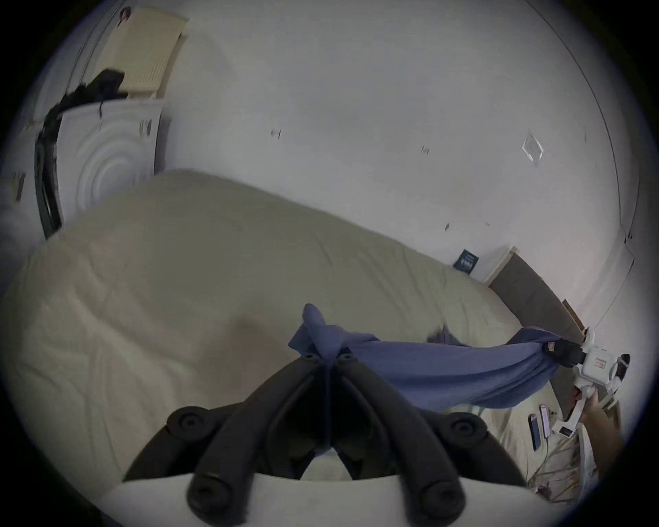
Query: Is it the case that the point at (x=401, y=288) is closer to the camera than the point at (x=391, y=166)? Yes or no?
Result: Yes
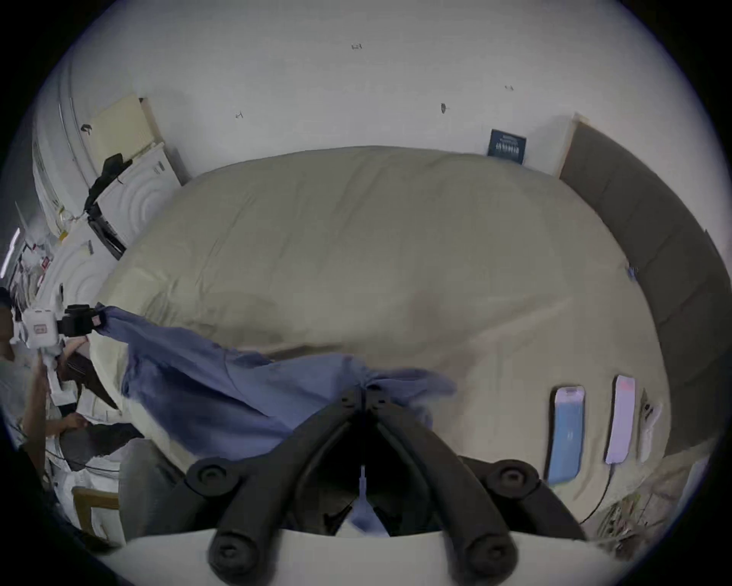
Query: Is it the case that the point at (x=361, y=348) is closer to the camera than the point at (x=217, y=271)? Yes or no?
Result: Yes
